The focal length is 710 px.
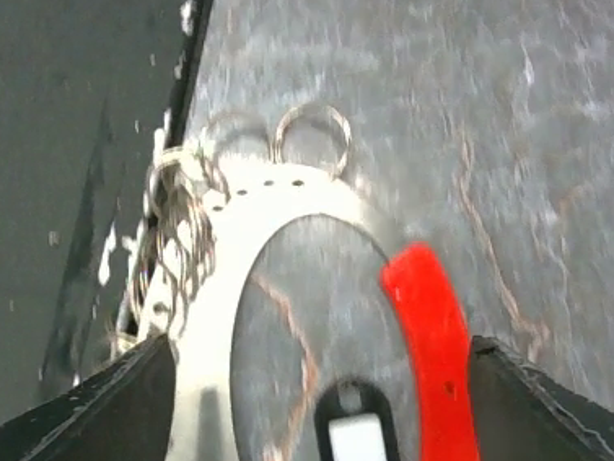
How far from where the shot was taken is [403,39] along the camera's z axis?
0.212 metres

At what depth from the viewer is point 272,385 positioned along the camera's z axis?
19.5 cm

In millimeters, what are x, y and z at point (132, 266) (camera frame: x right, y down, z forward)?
(-49, 10, 198)

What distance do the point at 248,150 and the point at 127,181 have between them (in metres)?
0.035

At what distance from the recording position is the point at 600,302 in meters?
0.201

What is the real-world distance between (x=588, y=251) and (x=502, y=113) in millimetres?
48

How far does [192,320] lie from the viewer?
0.197 m

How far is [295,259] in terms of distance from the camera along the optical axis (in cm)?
20.0

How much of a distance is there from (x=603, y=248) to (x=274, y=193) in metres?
0.097

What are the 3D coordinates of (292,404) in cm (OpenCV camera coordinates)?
(-0.4, 4.9, 19.4)

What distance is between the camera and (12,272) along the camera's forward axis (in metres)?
0.196

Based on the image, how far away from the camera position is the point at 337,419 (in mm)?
193

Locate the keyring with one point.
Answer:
[430,385]

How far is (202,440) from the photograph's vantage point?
192 millimetres

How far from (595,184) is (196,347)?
125mm
